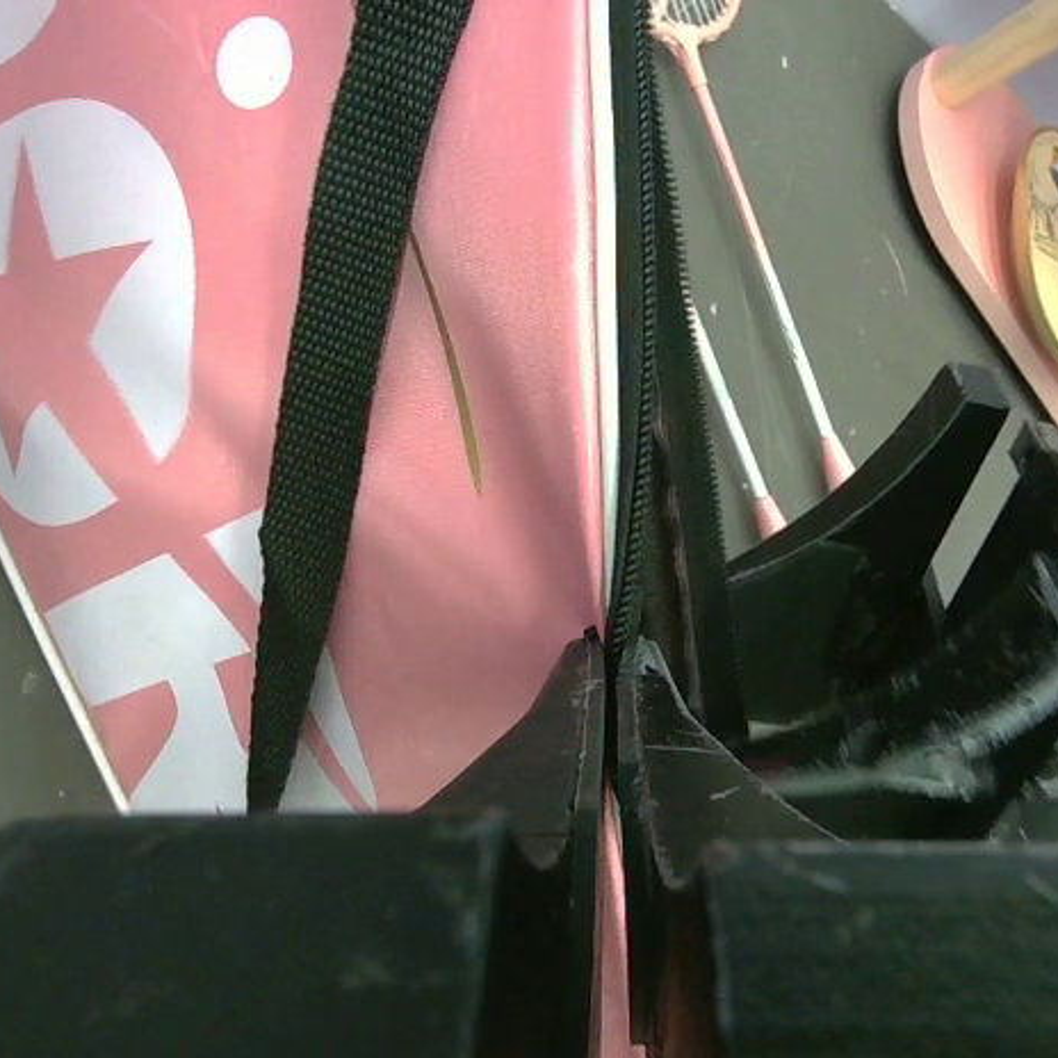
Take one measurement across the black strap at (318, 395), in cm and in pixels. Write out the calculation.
Actual span ≈ 1.6 cm
Endpoints: (284, 388), (371, 407)
Span in pixels = √((371 − 284)² + (407 − 388)²) = 89 px
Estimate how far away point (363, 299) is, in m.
0.153
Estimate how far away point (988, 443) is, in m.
0.184
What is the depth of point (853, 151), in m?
0.542
